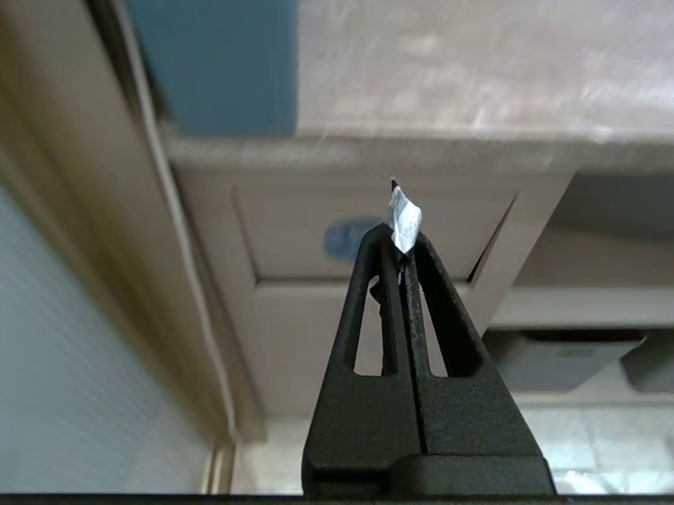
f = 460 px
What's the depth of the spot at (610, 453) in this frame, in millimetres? 984 millimetres.
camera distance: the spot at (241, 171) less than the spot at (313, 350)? Yes.
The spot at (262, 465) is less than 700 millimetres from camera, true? No.
